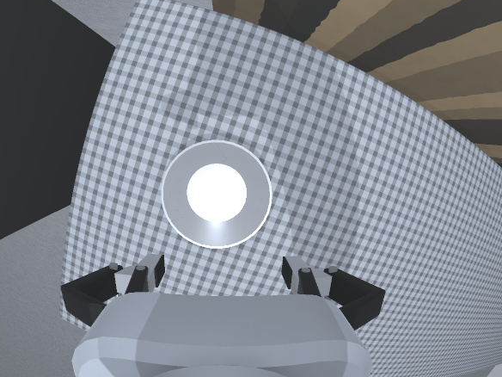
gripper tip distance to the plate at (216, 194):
219 mm
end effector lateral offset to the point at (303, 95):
111 mm to the right
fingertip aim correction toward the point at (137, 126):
123 mm to the left, 97 mm up
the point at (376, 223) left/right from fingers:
243 mm to the right
